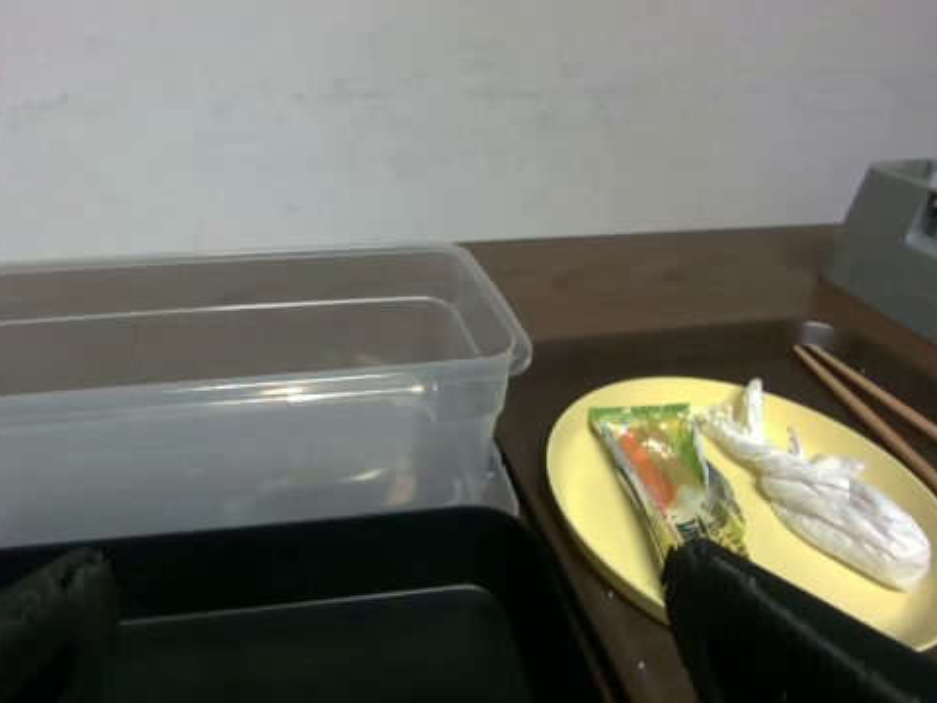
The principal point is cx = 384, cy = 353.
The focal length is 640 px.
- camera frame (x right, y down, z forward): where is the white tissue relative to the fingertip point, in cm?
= (21.0, 4.1, 19.3)
